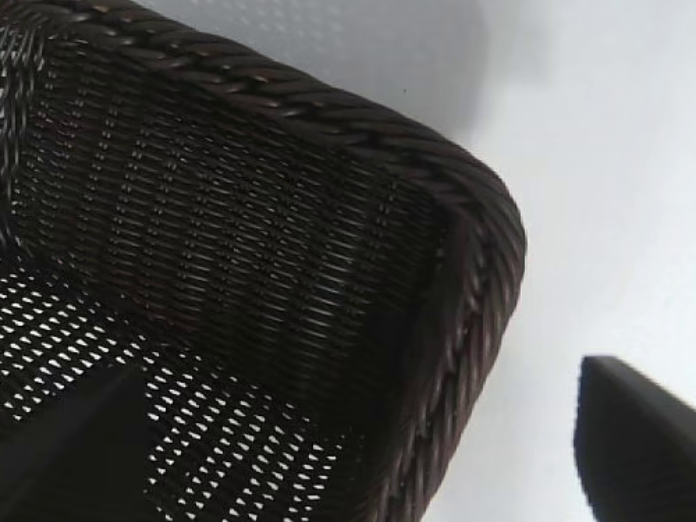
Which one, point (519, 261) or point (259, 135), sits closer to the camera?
point (519, 261)

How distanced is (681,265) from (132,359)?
0.789 feet

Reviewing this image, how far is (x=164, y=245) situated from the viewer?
1.112 ft

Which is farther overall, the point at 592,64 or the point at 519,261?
the point at 592,64

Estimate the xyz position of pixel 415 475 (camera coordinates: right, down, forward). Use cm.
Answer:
(2.0, 6.3, 21.4)

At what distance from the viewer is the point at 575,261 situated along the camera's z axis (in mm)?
289

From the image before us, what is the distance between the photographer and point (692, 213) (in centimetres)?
27.6

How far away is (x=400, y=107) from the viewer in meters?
0.303

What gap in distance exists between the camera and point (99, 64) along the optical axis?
0.339 metres

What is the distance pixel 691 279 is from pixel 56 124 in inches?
11.56

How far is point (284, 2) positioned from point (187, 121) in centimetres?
7.0

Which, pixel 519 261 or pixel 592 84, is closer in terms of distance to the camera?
pixel 519 261

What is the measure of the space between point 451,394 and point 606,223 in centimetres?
12.0

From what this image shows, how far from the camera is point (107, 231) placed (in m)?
0.347

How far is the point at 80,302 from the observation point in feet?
1.163

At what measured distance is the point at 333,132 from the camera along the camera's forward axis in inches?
8.31

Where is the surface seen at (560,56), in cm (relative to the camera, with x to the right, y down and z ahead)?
(8.5, -8.2, 28.3)

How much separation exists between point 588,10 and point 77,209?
249 millimetres

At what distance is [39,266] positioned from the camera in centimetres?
36.2

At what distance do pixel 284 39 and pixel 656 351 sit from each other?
0.203 meters

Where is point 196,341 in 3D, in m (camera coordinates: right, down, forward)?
(-0.071, 0.038, 0.340)
